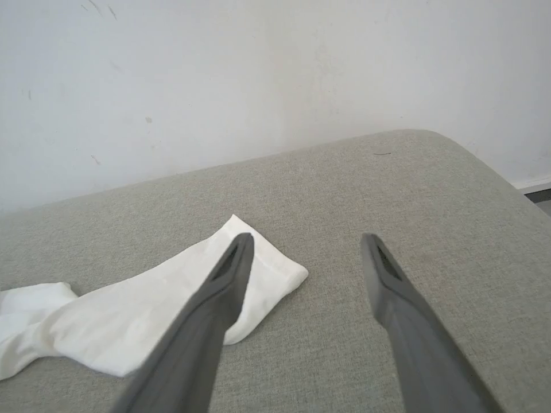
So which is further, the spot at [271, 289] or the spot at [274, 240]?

The spot at [274, 240] is further.

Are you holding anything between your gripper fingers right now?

No, my gripper fingers are open and empty.

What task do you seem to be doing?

I seem to be about to handle the white cloth, perhaps to pick it up or fold it.

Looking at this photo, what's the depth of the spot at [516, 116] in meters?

Roughly 0.505 metres from the viewpoint.

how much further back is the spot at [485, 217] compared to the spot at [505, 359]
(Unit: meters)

Looks like 0.090 metres.

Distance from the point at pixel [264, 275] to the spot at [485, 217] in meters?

About 0.208 metres apart.

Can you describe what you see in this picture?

A piece of white fabric lies on a grey-brown surface in front of a plain pale wall, with the two dark fingers of my gripper in the foreground.

